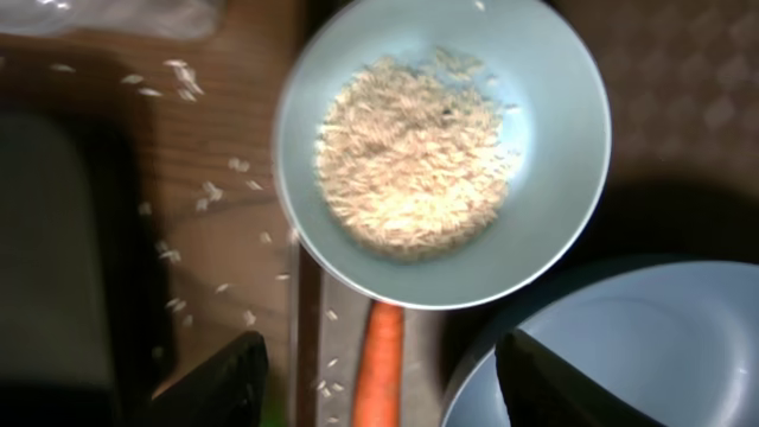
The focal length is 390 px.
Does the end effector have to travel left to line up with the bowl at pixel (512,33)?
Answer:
no
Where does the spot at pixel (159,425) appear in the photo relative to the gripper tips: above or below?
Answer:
below
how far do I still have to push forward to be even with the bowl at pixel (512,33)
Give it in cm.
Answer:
8.3cm
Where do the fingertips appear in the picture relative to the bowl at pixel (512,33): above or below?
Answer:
below
